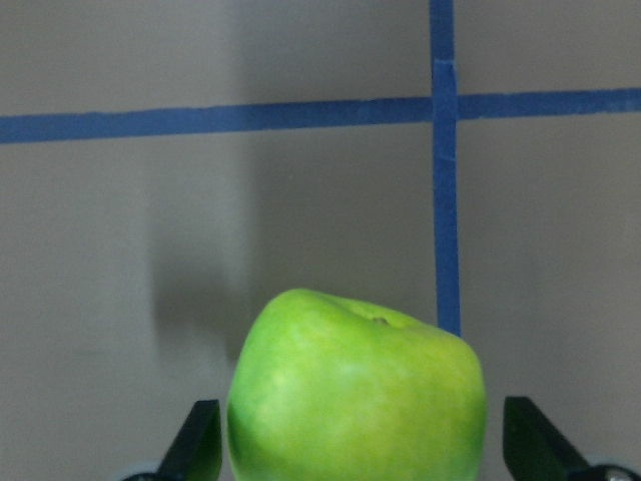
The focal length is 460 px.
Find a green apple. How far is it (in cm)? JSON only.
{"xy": [353, 390], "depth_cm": 14.4}
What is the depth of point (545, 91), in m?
0.19
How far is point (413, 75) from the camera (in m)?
0.19
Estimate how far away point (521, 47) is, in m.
0.19
